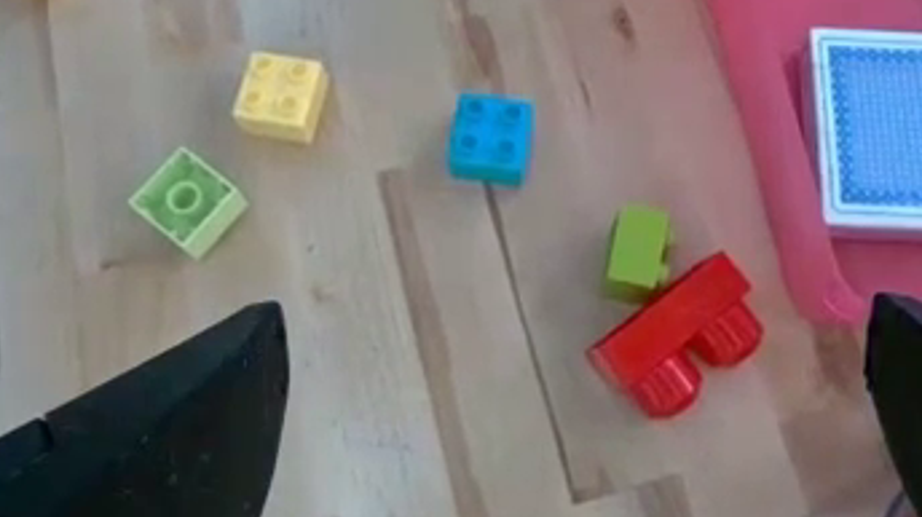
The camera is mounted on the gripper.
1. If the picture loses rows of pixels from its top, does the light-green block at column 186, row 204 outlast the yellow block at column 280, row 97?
Yes
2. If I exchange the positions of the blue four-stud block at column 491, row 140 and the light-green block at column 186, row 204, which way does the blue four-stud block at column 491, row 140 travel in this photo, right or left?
Left
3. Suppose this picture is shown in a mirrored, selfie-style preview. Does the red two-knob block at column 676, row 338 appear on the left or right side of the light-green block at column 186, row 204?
Left
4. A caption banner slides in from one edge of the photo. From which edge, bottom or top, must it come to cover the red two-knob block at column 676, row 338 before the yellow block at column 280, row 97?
Bottom
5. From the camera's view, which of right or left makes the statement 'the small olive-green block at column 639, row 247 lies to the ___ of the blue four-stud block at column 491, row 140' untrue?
Left
